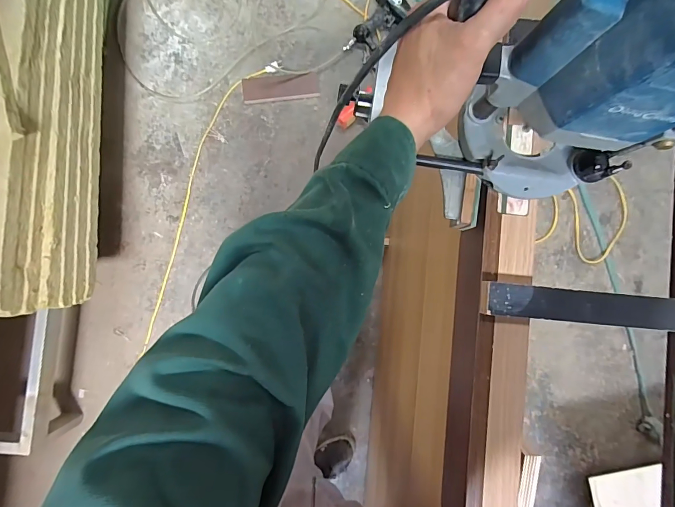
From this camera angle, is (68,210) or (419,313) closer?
(419,313)

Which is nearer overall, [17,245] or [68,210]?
[17,245]

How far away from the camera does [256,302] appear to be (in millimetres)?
216

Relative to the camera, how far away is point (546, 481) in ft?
3.89

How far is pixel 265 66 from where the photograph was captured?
1200mm

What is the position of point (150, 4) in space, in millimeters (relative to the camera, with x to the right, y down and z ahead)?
(-611, -813, 1201)

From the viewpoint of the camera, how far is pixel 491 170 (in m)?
0.39

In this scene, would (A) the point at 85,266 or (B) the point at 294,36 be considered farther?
(B) the point at 294,36

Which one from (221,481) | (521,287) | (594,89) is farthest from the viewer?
(521,287)

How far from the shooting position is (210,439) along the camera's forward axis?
17.9cm

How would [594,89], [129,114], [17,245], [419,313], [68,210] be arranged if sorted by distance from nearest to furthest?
[594,89], [419,313], [17,245], [68,210], [129,114]

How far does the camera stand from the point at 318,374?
246 millimetres

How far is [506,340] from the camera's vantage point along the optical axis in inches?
15.70

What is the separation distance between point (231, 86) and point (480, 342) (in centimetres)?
115.5

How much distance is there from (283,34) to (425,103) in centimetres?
116.1

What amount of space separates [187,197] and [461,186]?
3.328 feet

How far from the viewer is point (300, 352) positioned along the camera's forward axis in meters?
0.22

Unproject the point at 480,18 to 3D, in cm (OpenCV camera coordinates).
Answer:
(9.2, -15.1, 23.6)

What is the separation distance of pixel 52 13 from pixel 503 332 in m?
1.15

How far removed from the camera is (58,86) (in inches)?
34.45

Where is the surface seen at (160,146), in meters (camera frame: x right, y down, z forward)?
(-0.579, -0.349, 1.202)

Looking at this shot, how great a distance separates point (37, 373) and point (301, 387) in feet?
3.55

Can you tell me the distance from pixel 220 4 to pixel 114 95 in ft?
1.51
